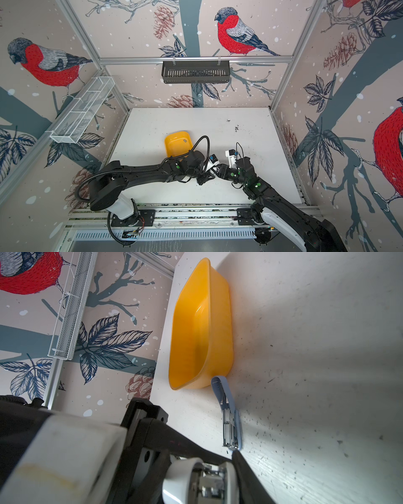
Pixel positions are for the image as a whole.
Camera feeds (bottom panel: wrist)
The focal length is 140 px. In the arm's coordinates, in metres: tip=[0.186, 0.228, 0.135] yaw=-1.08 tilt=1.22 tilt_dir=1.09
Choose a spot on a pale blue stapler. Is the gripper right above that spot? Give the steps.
Pale blue stapler: at (229, 413)
Spot straight below the gripper: (199, 456)
Gap right in the image ~ -0.073 m (measured parallel to the ground, though from here the point appears right of the landing spot)
Gap up in the image ~ 0.048 m
Image right, in the arm's axes = (cos(yaw), sin(yaw)) = (cos(-1.08), sin(-1.08)) = (0.471, -0.882)
Image up, in the arm's axes = (-sin(yaw), cos(yaw)) = (0.882, 0.471)
Move = gap right * image right + gap up * image up = -0.073 * (0.471, -0.882) + 0.048 * (0.882, 0.471) = (0.008, 0.087) m
New position = tip + move = (0.186, 0.228) + (0.008, 0.087) = (0.194, 0.315) m
Distance to move = sqrt(0.008**2 + 0.087**2) = 0.087 m
Lined up (within 0.02 m)? 0.087 >= 0.02, so no
